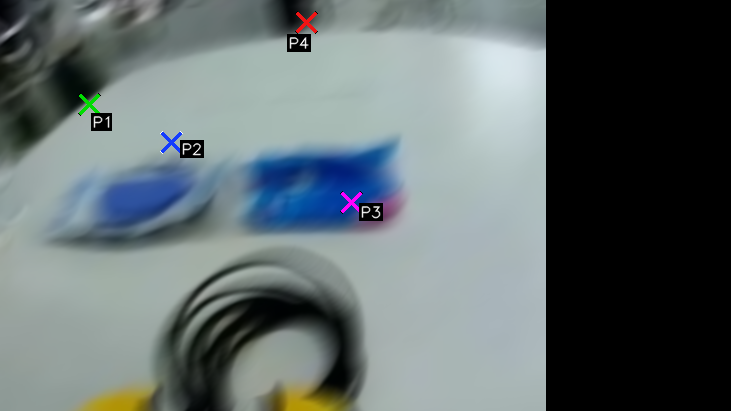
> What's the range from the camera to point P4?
96.4 inches
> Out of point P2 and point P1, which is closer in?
point P2
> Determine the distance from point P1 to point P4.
87.0 inches
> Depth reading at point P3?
10.4 inches
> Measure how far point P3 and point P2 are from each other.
11.2 inches
